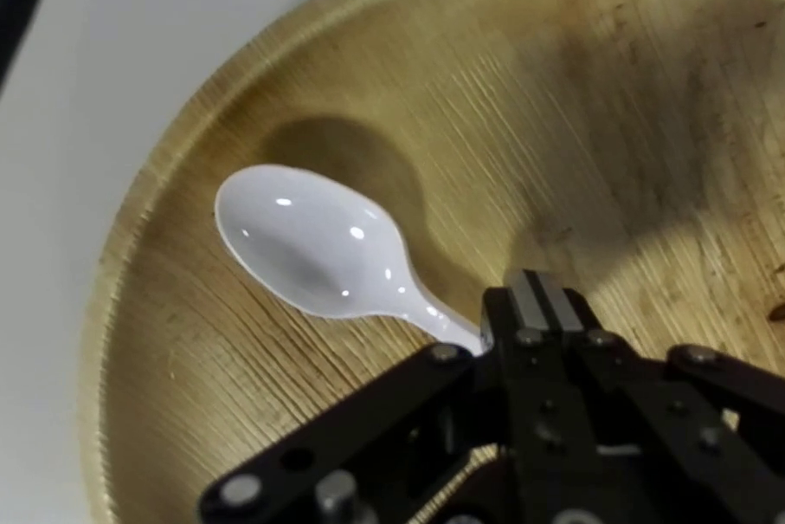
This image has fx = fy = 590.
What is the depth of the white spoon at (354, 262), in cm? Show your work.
Actual size ≈ 3.7 cm
Edges: (327, 318), (382, 208)
Apparent size = √((382 − 327)² + (318 − 208)²) = 123 px
Distance from the camera = focal length × actual size / apparent size = 590 × 3.7 / 123 = 17.7 cm
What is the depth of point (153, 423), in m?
0.180
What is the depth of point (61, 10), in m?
0.181
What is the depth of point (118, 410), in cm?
17.3
